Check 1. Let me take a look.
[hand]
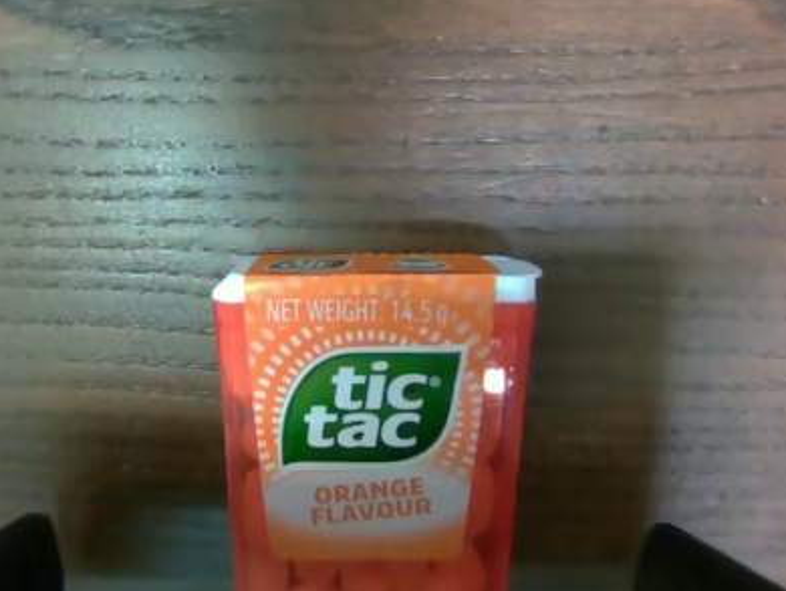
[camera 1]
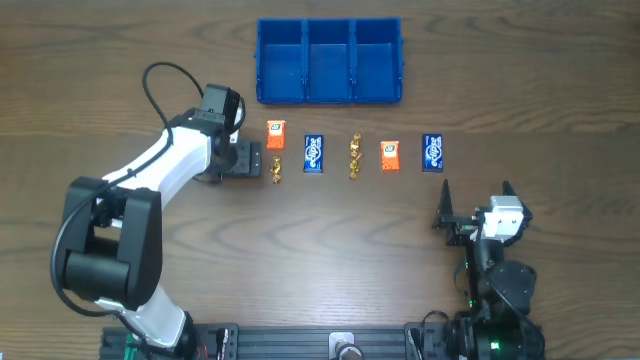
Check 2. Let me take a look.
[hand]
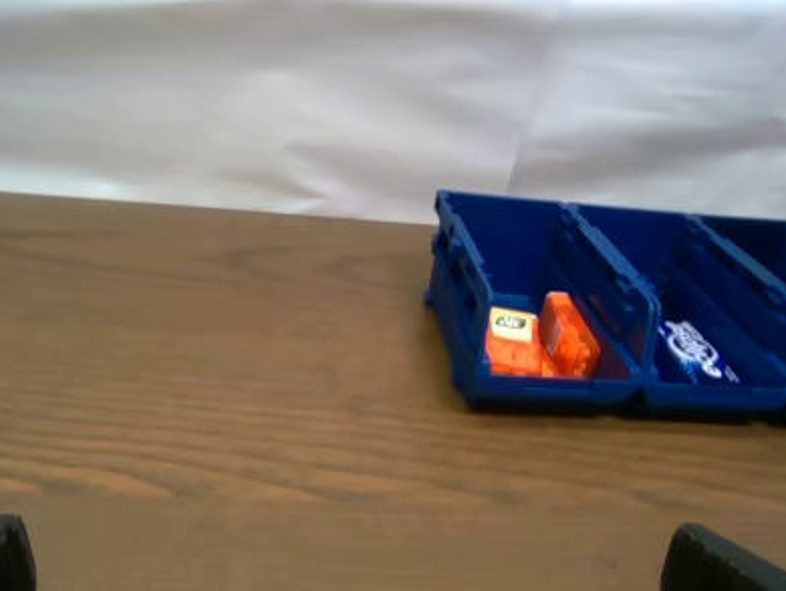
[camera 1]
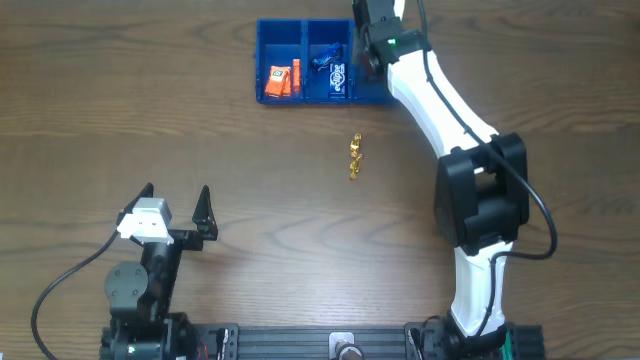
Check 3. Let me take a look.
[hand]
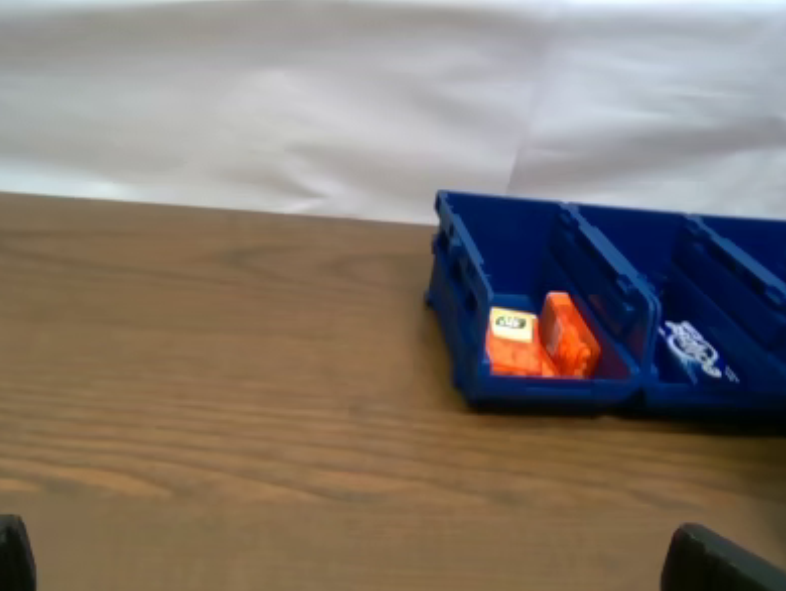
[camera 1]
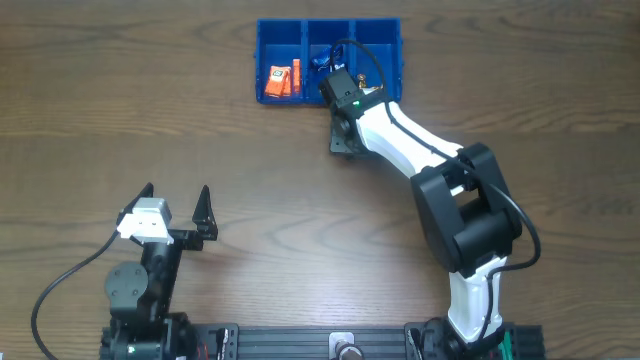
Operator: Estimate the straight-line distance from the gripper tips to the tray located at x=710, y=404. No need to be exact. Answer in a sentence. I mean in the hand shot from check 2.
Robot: The gap between the jaw tips and the tray located at x=710, y=404 is about 37 centimeters.
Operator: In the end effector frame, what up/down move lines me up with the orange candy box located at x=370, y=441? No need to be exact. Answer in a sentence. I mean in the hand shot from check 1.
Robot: The vertical component of the orange candy box located at x=370, y=441's offset from the gripper axis, in the wrist image, is 3 centimeters up.
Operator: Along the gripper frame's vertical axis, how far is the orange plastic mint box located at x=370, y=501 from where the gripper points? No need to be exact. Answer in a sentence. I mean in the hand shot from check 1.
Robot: In the end effector frame, the vertical misalignment between the approach axis and the orange plastic mint box located at x=370, y=501 is 2 centimeters up.
